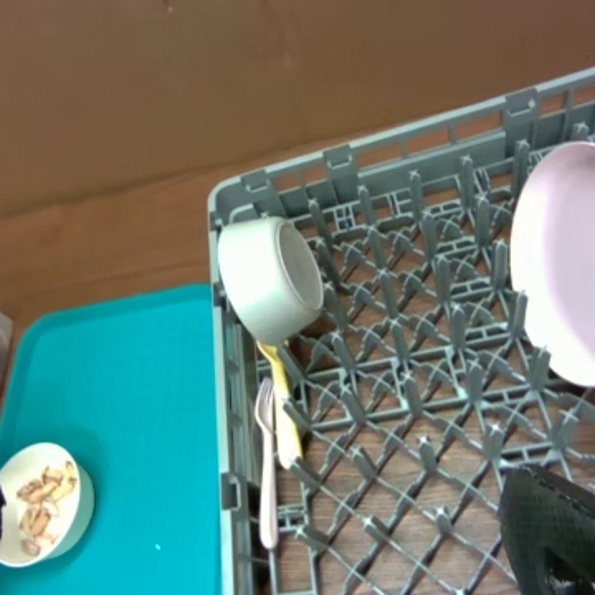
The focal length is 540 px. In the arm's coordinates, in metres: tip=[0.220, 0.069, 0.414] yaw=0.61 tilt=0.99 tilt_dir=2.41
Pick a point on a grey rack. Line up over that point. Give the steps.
Grey rack: at (420, 546)
Where the gripper would land: (416, 583)
Error right in the picture ≈ 0.007 m
Error up in the picture ≈ 0.028 m
Picture right, in the arm's axes = (cos(yaw), sin(yaw)) = (cos(0.61), sin(0.61)) = (0.820, 0.573)
Picture up, in the arm's axes = (-sin(yaw), cos(yaw)) = (-0.573, 0.820)
Move = error right × picture right + error up × picture up = 0.007 × (0.820, 0.573) + 0.028 × (-0.573, 0.820) = (-0.010, 0.027) m
New position = tip + move = (0.220, 0.069) + (-0.010, 0.027) = (0.210, 0.096) m
Distance to move = √((-0.010)² + 0.027²) = 0.029 m
Lined up before the move (within 0.02 m)? 0.029 ≥ 0.02, so no
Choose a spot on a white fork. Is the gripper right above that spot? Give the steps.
White fork: at (266, 471)
Where the gripper would land: (416, 583)
Error right in the picture ≈ -0.120 m
Error up in the picture ≈ 0.092 m
Picture right, in the arm's axes = (cos(yaw), sin(yaw)) = (cos(0.61), sin(0.61)) = (0.820, 0.573)
Picture up, in the arm's axes = (-sin(yaw), cos(yaw)) = (-0.573, 0.820)
Move = error right × picture right + error up × picture up = -0.120 × (0.820, 0.573) + 0.092 × (-0.573, 0.820) = (-0.151, 0.007) m
New position = tip + move = (0.220, 0.069) + (-0.151, 0.007) = (0.069, 0.076) m
Distance to move = √((-0.151)² + 0.007²) = 0.151 m
Lined up (within 0.02 m)? 0.151 ≥ 0.02, so no
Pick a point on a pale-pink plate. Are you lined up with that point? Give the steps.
Pale-pink plate: at (594, 255)
Where the gripper would land: (416, 583)
Error right in the picture ≈ 0.173 m
Error up in the picture ≈ 0.222 m
Picture right, in the arm's axes = (cos(yaw), sin(yaw)) = (cos(0.61), sin(0.61)) = (0.820, 0.573)
Picture up, in the arm's axes = (-sin(yaw), cos(yaw)) = (-0.573, 0.820)
Move = error right × picture right + error up × picture up = 0.173 × (0.820, 0.573) + 0.222 × (-0.573, 0.820) = (0.015, 0.281) m
New position = tip + move = (0.220, 0.069) + (0.015, 0.281) = (0.235, 0.350) m
Distance to move = √(0.015² + 0.281²) = 0.281 m
Lined up (within 0.02 m)? 0.281 ≥ 0.02, so no
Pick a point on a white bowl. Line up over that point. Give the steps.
White bowl: at (271, 273)
Where the gripper would land: (416, 583)
Error right in the picture ≈ -0.071 m
Error up in the picture ≈ 0.217 m
Picture right, in the arm's axes = (cos(yaw), sin(yaw)) = (cos(0.61), sin(0.61)) = (0.820, 0.573)
Picture up, in the arm's axes = (-sin(yaw), cos(yaw)) = (-0.573, 0.820)
Move = error right × picture right + error up × picture up = -0.071 × (0.820, 0.573) + 0.217 × (-0.573, 0.820) = (-0.183, 0.137) m
New position = tip + move = (0.220, 0.069) + (-0.183, 0.137) = (0.037, 0.206) m
Distance to move = √((-0.183)² + 0.137²) = 0.229 m
Lined up before the move (within 0.02 m)? 0.229 ≥ 0.02, so no
